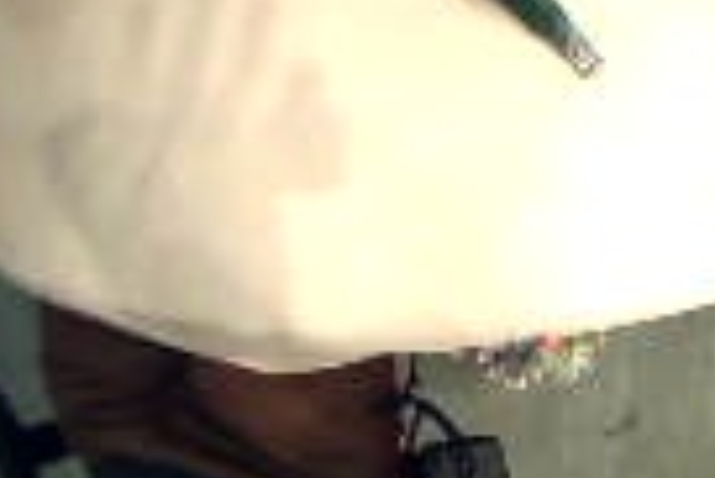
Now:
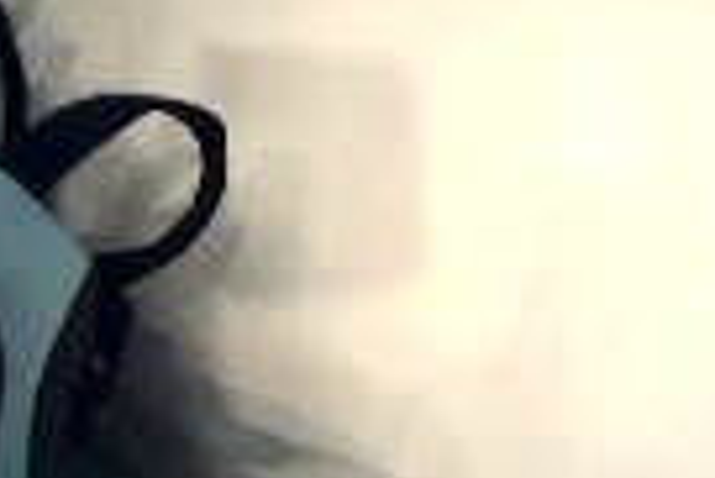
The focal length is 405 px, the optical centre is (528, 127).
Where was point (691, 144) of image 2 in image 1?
out of view
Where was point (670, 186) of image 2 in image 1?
out of view
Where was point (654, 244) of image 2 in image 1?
out of view
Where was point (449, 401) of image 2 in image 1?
out of view
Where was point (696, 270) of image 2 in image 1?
[653, 4]
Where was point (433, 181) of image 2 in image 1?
out of view
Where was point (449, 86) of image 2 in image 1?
out of view
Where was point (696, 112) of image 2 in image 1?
out of view
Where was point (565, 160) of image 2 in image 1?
out of view
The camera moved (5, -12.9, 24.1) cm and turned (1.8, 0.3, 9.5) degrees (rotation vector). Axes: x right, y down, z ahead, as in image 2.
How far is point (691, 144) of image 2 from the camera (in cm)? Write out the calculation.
In image 1: out of view, so can't triangulate
Estimated depth ~ 7.3 cm
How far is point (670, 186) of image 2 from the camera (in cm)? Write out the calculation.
In image 1: out of view, so can't triangulate
Estimated depth ~ 6.9 cm
